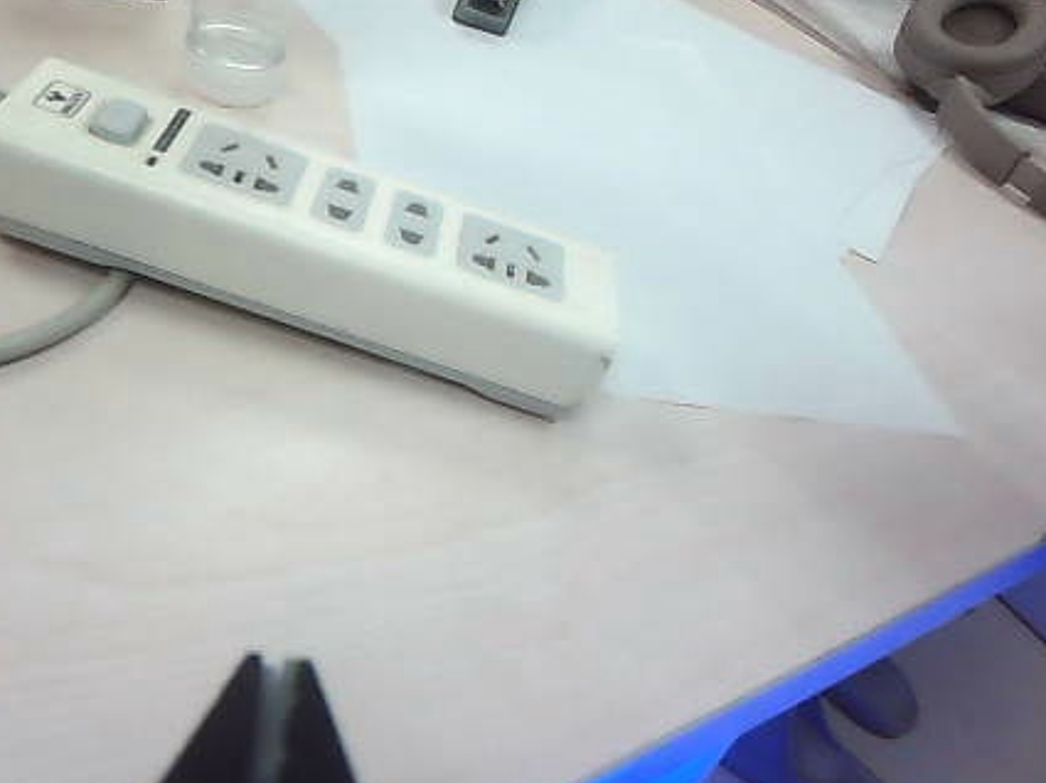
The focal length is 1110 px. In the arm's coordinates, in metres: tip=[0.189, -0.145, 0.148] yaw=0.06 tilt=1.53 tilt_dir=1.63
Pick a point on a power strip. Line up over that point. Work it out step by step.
Power strip: at (289, 222)
Going straight down, the gripper lands: below the picture
Error right in the picture ≈ -0.003 m
Error up in the picture ≈ 0.217 m
Picture right, in the arm's axes = (cos(yaw), sin(yaw)) = (cos(0.06), sin(0.06)) = (0.998, 0.060)
Picture up, in the arm's axes = (-sin(yaw), cos(yaw)) = (-0.060, 0.998)
Move = error right · picture right + error up · picture up = -0.003 · (0.998, 0.060) + 0.217 · (-0.060, 0.998) = (-0.016, 0.216) m
Goal = tip + move = (0.189, -0.145) + (-0.016, 0.216) = (0.173, 0.071) m
Distance to move = √((-0.016)² + 0.216²) = 0.217 m
Already lined up (within 0.02 m)? 0.217 ≥ 0.02, so no
